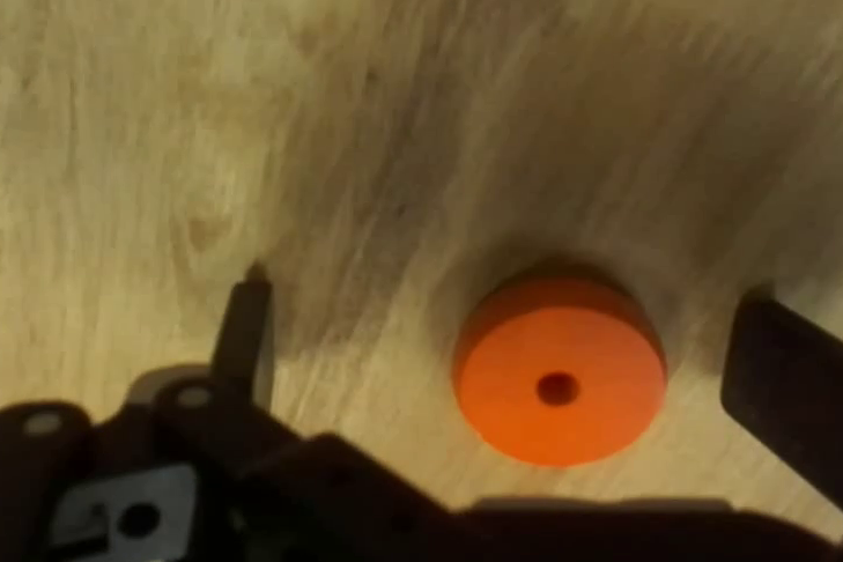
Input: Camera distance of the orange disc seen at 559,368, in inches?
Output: 5.8in.
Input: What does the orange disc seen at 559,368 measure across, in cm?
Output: 3.5cm.
